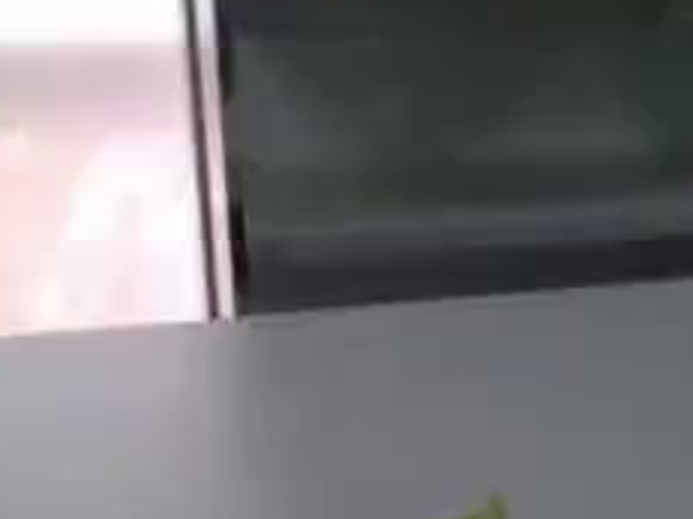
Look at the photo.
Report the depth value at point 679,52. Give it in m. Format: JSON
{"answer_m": 1.613}
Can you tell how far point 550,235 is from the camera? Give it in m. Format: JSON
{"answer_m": 1.224}
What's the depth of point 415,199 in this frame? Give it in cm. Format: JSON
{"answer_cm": 131.1}
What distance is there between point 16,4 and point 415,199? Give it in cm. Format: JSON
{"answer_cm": 75.9}
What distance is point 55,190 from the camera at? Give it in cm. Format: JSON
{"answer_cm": 170.1}
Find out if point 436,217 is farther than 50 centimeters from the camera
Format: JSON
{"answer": true}
